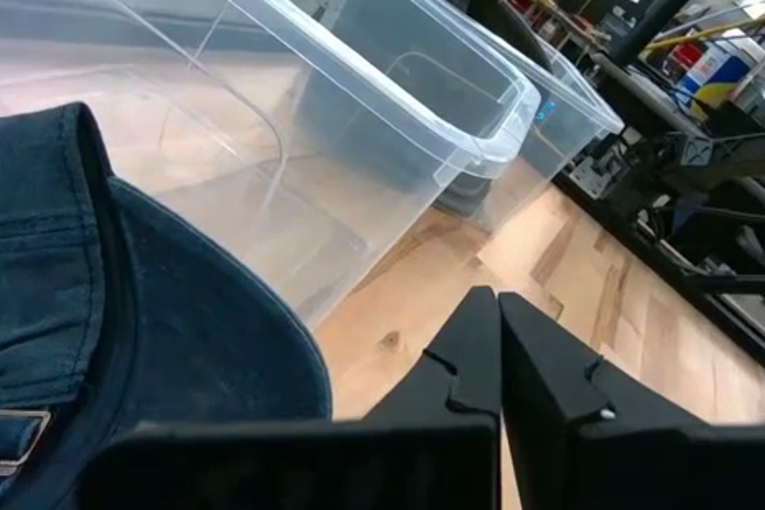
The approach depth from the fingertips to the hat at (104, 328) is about 2.6in.
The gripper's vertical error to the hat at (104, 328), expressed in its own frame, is 1.7in down.
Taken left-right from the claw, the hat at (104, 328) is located 5.3in left.
